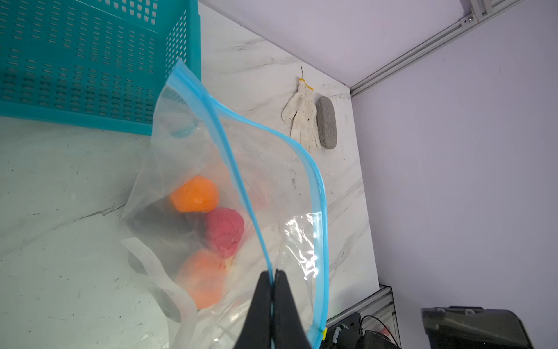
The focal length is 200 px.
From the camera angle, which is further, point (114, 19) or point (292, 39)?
point (292, 39)

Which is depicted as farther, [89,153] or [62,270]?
[89,153]

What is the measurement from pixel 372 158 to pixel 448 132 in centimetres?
23.7

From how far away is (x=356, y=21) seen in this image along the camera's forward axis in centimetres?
55.5

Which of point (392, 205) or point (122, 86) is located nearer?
point (122, 86)

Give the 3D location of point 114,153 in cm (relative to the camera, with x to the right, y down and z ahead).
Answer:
(-24.5, -2.7, 30.1)

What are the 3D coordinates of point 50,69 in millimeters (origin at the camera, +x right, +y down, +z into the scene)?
(-314, -134, 274)

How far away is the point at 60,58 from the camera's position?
11.14 inches

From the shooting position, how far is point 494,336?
0.481ft

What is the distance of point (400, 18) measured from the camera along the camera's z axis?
554 millimetres

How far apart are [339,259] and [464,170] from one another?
0.43m

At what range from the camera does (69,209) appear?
0.856ft

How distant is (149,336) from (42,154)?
0.903 feet

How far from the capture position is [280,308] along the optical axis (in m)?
0.07

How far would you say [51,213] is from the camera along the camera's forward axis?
251 mm

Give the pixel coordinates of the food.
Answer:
(195,195)

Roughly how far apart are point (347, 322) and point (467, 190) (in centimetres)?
48.0

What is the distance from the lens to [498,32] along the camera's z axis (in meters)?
0.53
